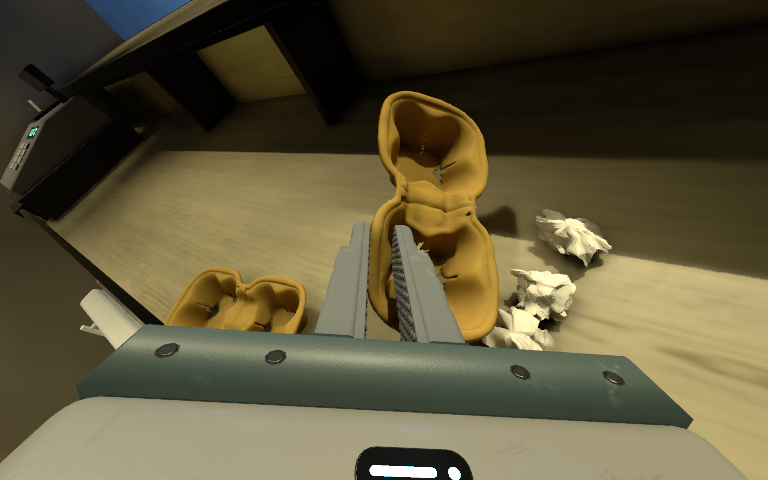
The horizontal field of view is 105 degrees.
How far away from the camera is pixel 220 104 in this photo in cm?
86.0

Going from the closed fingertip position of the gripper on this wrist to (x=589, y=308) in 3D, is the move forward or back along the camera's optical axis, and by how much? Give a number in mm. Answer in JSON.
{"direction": "forward", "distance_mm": 24}

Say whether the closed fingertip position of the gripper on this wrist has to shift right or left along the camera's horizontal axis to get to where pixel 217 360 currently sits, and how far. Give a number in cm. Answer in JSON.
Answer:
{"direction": "left", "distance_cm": 3.5}

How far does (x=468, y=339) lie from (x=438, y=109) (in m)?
0.20

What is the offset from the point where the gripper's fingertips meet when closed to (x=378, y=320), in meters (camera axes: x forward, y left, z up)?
(0.091, 0.003, -0.082)

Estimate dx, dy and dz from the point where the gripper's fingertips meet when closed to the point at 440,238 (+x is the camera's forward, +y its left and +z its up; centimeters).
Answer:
(3.6, -4.9, 0.1)

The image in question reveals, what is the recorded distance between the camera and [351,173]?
0.46 meters

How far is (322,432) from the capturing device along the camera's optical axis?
0.05 metres

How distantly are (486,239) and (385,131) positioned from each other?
116 millimetres

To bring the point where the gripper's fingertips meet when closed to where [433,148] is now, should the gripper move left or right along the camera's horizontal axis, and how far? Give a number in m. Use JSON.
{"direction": "right", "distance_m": 0.052}

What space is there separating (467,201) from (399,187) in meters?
0.06

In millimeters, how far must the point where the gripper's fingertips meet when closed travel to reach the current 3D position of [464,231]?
74

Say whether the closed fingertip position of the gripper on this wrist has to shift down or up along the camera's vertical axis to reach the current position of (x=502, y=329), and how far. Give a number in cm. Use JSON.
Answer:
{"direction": "down", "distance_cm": 6.9}

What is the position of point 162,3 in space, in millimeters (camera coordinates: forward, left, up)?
(7014, 5246, 5602)

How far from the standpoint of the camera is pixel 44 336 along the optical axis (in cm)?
126.6

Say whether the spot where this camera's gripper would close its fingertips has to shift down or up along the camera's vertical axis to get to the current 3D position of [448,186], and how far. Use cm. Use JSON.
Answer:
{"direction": "up", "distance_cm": 5.0}

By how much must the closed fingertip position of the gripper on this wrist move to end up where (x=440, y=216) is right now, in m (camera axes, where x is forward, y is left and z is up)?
(0.034, -0.048, 0.019)

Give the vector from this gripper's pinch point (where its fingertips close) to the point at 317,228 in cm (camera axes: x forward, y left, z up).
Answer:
(21.0, 9.2, 1.6)

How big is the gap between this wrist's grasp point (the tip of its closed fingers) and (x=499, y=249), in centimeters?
14.2

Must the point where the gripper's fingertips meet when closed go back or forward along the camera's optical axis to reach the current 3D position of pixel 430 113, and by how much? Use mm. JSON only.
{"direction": "forward", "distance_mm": 58}
